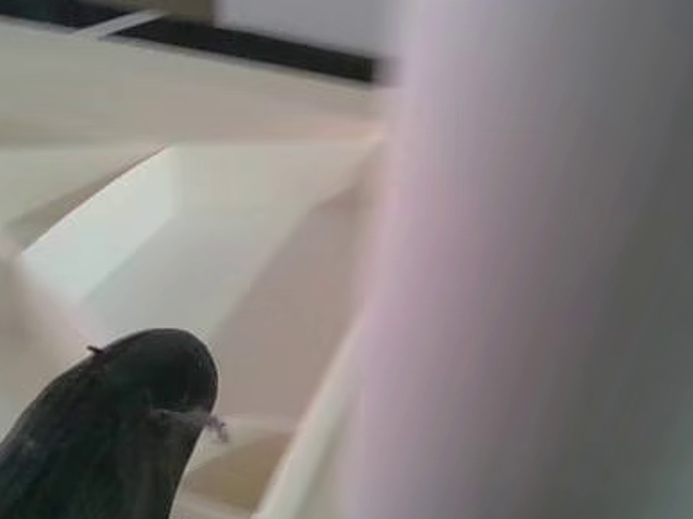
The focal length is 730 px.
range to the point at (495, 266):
5.0 cm
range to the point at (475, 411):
5.5 cm
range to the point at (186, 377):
9.1 cm
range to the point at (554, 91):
4.4 cm
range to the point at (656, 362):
4.7 cm
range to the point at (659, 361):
4.6 cm
